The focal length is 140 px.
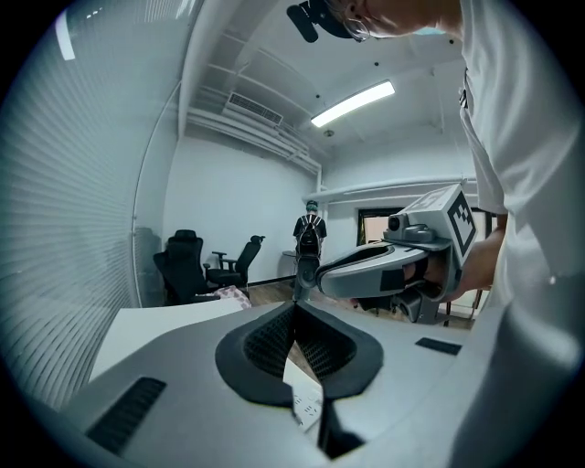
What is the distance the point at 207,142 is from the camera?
75.24 inches

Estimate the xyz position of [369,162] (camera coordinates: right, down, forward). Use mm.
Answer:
(1639, -1500, 2456)

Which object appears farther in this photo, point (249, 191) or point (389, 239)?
point (249, 191)

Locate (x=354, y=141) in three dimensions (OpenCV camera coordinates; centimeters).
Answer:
(142.6, -211.1, 261.6)

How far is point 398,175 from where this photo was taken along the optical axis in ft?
6.720

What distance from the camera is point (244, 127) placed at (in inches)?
72.41

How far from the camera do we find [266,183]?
2727 millimetres

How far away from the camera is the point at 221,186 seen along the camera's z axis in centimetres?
218.2

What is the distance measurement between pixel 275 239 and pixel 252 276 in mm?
931

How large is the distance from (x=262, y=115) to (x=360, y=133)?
198.5cm

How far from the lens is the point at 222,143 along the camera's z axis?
2095mm

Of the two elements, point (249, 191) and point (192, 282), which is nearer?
point (192, 282)

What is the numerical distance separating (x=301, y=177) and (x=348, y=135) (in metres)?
1.482

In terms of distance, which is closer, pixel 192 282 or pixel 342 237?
pixel 192 282

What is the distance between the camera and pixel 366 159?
8.223ft

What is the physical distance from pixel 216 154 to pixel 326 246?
310.6 cm

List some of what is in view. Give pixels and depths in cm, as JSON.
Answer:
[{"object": "black office chairs", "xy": [187, 260], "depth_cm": 126.0}]

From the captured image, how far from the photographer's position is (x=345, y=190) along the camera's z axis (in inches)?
97.79
